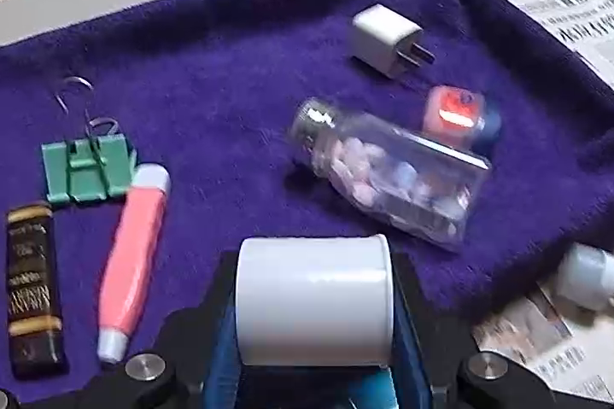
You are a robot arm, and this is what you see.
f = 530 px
Pulled directly away from the camera, would the small white cylinder seen at (313, 302) lead the way ahead of the white plug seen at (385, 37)? -> no
Suppose we store range-from-camera for the white plug and the small white cylinder seen at (313, 302). Which gets the maximum of the two ranges, the small white cylinder seen at (313, 302) or the white plug? -> the white plug
Printing this photo line by line beginning at the top, would the white plug start printing later than the small white cylinder seen at (313, 302)? -> no
